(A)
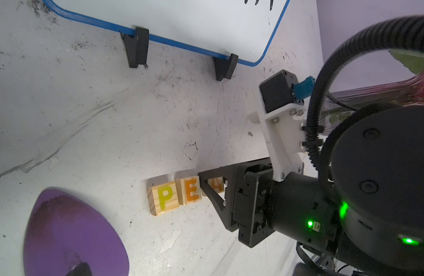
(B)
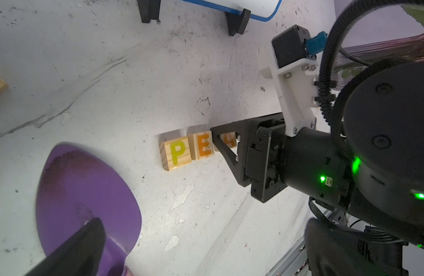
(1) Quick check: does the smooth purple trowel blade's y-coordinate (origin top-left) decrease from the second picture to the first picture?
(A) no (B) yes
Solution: (A)
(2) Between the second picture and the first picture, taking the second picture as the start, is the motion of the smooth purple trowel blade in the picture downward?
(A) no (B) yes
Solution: (B)
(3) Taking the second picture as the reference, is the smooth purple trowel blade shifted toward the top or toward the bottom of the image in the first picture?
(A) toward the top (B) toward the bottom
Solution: (B)
